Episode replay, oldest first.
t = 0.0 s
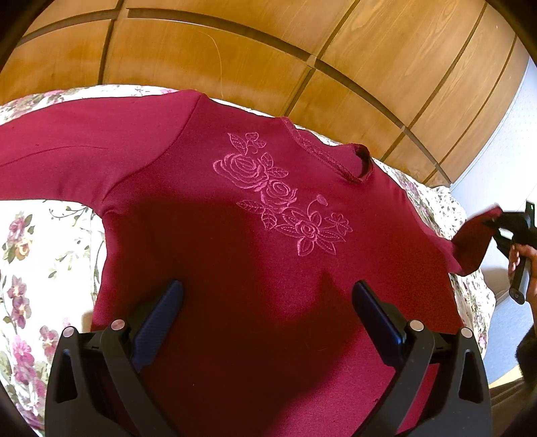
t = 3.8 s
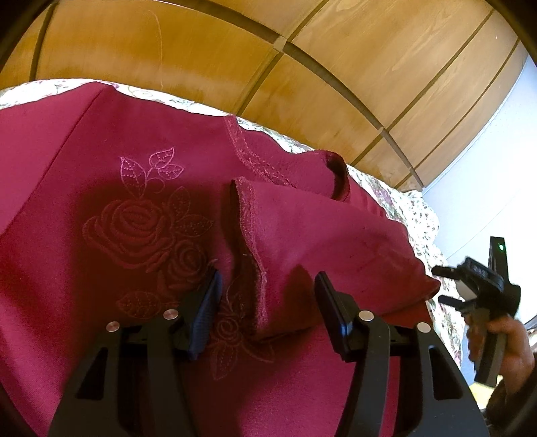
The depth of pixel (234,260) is 99 millimeters.
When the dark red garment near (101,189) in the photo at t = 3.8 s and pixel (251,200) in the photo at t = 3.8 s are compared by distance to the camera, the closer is the dark red garment near (101,189) in the photo at t = 3.8 s.
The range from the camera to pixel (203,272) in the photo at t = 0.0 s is 109 millimeters.
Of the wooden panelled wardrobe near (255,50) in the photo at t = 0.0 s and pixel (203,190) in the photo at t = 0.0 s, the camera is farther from the wooden panelled wardrobe near (255,50) in the photo at t = 0.0 s.
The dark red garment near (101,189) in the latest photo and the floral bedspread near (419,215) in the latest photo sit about 1034 millimeters from each other.
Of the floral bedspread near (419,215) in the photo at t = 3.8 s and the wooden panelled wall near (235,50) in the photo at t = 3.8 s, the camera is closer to the wooden panelled wall.
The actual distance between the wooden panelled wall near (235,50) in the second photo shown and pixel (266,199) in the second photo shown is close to 261 millimeters.
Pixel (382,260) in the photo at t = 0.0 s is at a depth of 182 millimeters.
